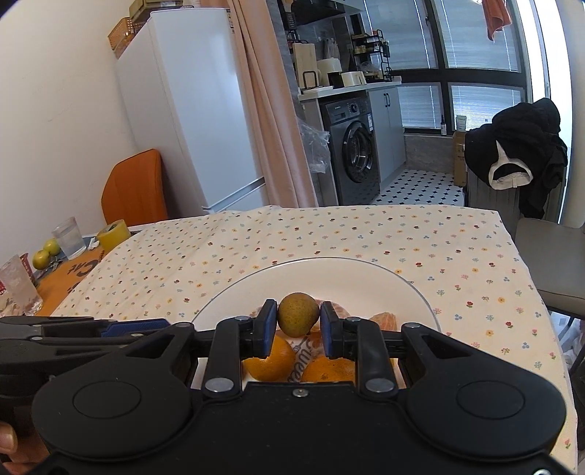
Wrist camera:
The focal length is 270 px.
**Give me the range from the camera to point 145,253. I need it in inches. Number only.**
18.2

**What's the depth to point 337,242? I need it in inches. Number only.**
14.2

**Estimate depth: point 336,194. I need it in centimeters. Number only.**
167.9

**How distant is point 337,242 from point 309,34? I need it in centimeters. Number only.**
250.1

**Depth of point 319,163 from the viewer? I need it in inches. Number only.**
57.8

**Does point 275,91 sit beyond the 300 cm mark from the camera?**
No.

